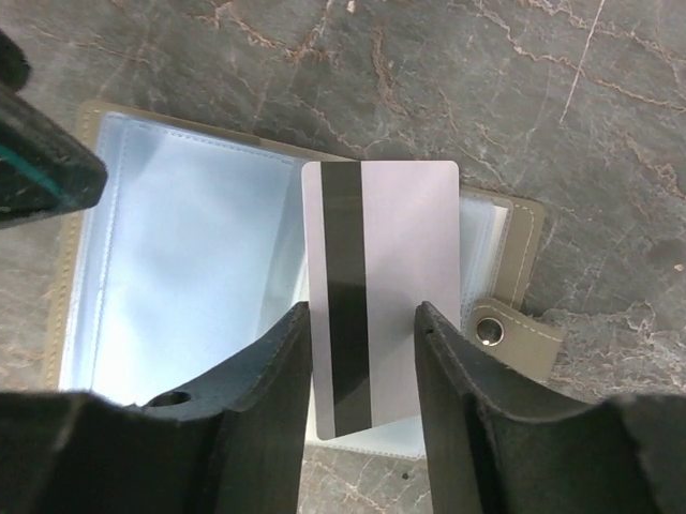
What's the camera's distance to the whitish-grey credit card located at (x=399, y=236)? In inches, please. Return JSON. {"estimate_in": 5.6}
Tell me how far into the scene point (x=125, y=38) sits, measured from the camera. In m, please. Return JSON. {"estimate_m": 0.165}
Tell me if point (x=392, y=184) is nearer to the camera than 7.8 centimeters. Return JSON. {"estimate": false}
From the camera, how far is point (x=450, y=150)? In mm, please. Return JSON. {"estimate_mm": 160}
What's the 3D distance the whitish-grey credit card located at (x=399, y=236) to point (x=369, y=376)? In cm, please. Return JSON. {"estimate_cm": 4.6}
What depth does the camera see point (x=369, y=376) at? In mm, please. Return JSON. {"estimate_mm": 148}
